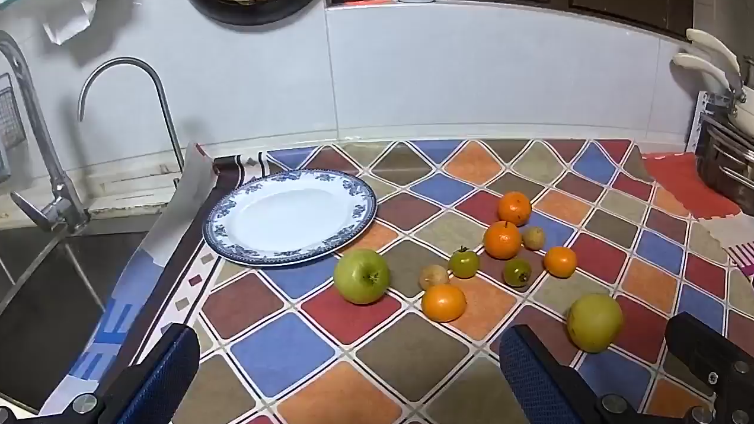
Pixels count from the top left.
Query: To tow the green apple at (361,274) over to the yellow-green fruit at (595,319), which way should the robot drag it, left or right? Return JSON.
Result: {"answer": "right"}
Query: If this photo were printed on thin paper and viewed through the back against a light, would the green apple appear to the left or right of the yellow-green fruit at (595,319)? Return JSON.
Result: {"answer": "right"}
